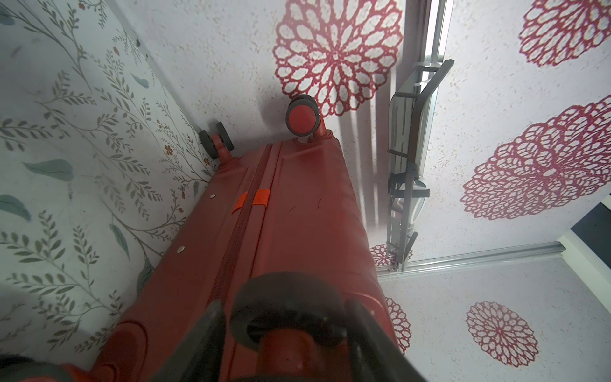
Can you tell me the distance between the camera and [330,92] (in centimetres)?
37.8

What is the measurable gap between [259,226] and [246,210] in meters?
0.04

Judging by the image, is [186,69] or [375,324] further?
[186,69]

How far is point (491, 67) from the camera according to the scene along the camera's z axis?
0.35 m

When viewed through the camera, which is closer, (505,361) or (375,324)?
(375,324)

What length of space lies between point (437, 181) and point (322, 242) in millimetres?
495

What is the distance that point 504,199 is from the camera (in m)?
0.57

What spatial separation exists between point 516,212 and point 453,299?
34.2 centimetres

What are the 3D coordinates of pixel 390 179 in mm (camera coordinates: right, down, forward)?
(187, -18, 400)

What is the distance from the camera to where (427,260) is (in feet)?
2.66

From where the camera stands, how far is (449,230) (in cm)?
67.3

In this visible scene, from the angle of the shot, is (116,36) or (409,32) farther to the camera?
(409,32)

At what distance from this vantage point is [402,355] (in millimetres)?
62

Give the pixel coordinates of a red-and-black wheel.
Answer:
(263, 293)

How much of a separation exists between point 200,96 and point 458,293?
0.98m

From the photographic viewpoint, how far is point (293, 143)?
39.8 cm

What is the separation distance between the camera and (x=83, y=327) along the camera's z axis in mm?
176

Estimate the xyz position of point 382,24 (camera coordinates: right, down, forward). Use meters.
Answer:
(0.132, -0.221, 0.306)
